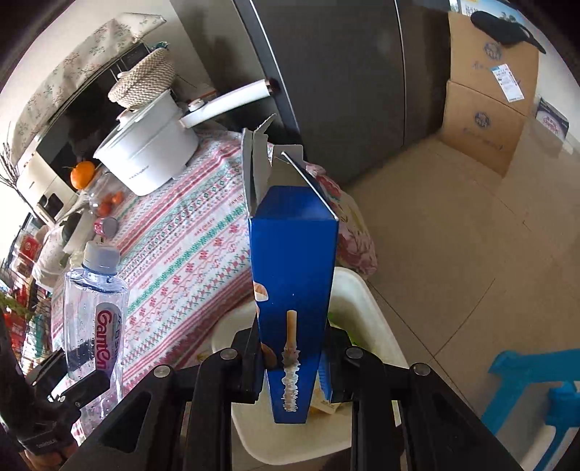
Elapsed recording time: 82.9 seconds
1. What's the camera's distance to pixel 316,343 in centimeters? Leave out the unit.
7.8
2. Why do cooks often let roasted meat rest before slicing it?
Resting helps the meat hold on to its juices, so it stays moister when it is cut.
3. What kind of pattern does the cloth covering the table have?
The cloth has rows of small woven-looking designs in pink, red and green on a pale background.
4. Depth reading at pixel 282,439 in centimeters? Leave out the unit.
24.8
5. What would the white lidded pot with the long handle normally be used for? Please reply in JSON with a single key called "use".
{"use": "cooking food"}
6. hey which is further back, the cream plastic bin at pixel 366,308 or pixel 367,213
pixel 367,213
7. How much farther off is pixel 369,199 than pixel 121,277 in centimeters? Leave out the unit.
29.8
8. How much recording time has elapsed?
The elapsed recording time is 82.9 seconds.
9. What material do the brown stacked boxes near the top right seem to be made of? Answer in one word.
Cardboard
